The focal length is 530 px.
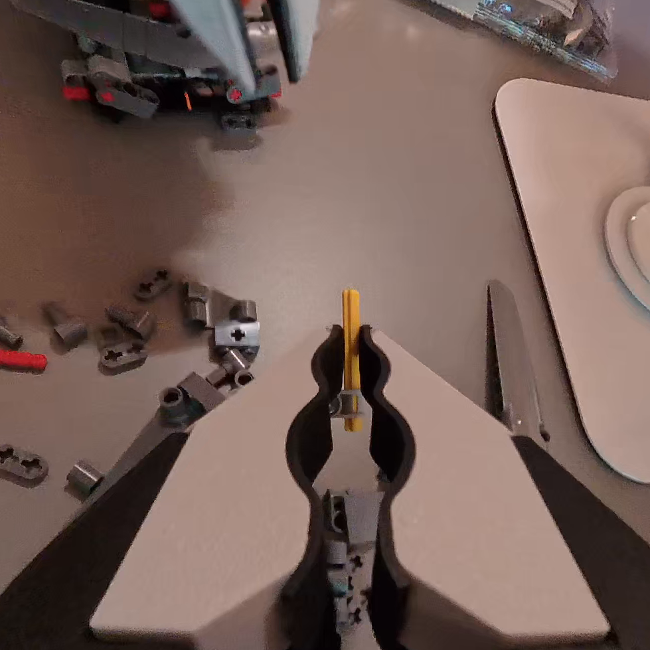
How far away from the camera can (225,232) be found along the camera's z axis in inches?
8.77

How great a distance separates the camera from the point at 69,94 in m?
0.224

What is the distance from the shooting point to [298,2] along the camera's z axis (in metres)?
0.142

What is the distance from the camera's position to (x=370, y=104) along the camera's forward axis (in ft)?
0.906

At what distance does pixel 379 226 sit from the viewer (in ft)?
0.804

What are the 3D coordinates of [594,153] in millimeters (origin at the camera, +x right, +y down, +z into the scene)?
(152, -93, 303)

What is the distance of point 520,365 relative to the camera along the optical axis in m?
0.223

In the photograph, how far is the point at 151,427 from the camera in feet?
0.581

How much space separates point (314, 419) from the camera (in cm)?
10.0

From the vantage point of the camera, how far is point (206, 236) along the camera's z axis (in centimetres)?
22.0
